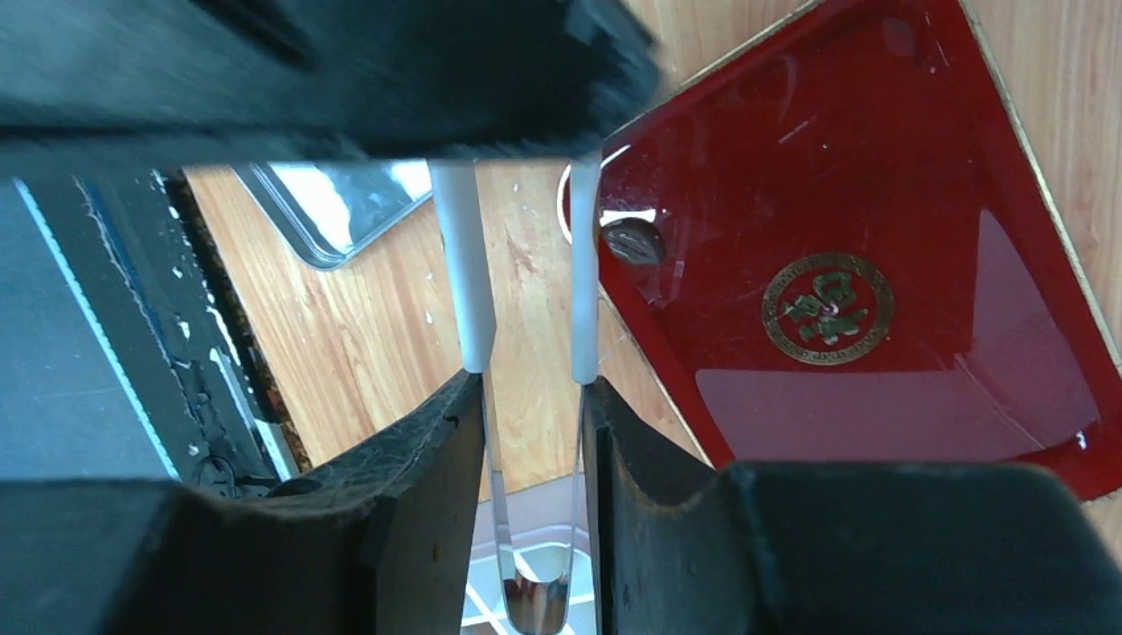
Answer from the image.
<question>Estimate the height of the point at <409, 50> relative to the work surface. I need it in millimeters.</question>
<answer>213 millimeters</answer>
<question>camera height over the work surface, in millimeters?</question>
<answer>266 millimeters</answer>
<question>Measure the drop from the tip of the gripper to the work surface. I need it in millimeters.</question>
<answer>144 millimeters</answer>
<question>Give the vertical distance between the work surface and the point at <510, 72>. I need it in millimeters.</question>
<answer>209 millimeters</answer>
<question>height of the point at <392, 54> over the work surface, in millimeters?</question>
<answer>214 millimeters</answer>
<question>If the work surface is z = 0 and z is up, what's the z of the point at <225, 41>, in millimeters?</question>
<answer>220 millimeters</answer>
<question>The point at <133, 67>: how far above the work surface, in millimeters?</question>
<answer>224 millimeters</answer>
